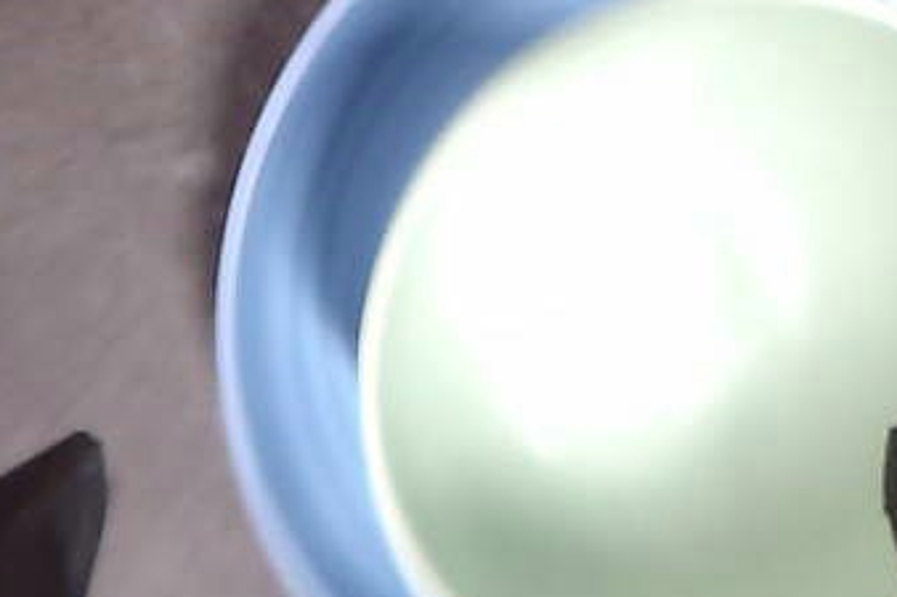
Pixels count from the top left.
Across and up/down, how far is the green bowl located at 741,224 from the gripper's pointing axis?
right 5.2 cm / down 3.2 cm
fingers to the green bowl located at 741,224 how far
about 15.1 cm
